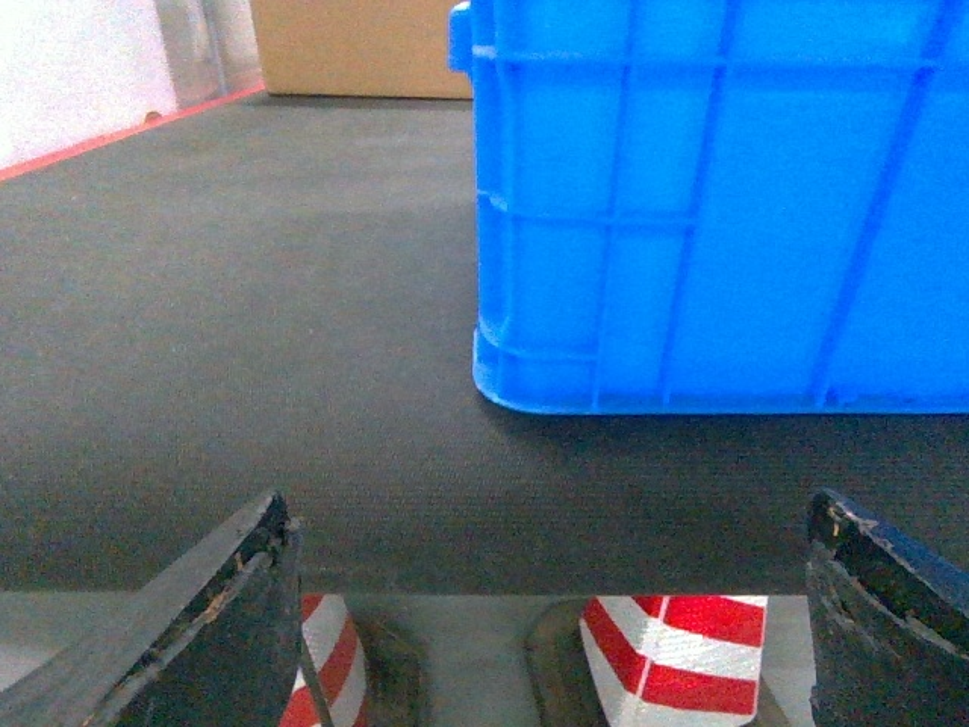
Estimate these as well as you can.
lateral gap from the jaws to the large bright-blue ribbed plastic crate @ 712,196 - 0.062 metres right
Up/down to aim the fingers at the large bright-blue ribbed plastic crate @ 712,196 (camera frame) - up
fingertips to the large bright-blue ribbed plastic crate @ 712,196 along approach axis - 0.127 metres
